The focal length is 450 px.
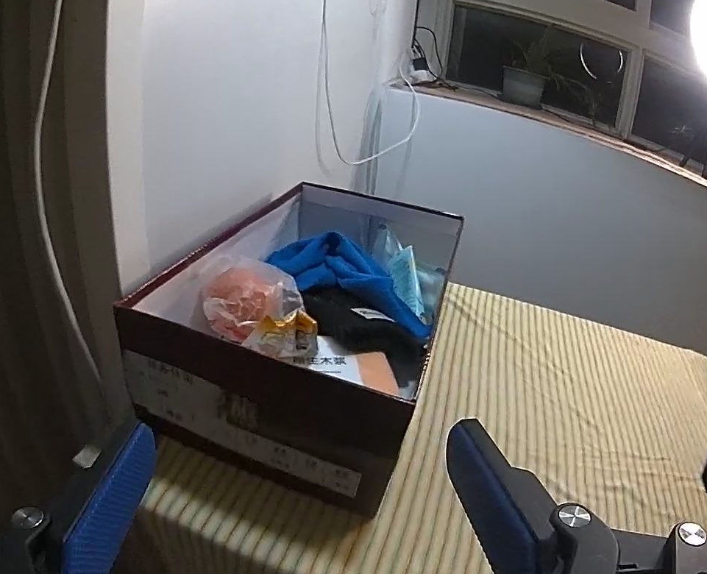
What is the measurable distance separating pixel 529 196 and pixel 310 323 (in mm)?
641

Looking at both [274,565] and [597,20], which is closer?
[274,565]

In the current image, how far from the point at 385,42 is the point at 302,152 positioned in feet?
1.29

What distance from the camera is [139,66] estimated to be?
225 mm

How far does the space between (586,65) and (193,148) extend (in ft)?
4.65

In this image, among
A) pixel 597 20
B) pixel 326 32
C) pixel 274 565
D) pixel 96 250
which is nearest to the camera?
pixel 274 565

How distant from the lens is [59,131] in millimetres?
211

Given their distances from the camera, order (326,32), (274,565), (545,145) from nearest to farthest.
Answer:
(274,565) → (326,32) → (545,145)

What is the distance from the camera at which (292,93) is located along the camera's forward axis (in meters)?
0.45

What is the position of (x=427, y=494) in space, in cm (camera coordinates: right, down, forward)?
(5.3, 13.8, 28.2)

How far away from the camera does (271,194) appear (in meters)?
0.46

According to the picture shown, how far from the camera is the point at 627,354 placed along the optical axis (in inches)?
18.63

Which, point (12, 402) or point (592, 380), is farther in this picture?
point (592, 380)

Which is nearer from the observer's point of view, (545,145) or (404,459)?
(404,459)

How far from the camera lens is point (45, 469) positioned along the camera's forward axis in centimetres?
33.7

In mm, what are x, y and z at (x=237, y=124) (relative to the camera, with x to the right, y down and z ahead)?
(-96, -139, 361)

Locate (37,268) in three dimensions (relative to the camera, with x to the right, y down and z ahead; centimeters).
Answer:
(-20.8, -1.4, 24.7)

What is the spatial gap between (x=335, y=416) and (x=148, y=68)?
232 millimetres

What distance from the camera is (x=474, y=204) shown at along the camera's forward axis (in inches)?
32.35

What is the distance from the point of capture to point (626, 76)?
46.69 inches

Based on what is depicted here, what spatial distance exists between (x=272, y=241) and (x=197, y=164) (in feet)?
0.43

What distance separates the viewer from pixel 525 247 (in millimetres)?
827

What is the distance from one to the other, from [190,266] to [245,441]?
0.421 feet
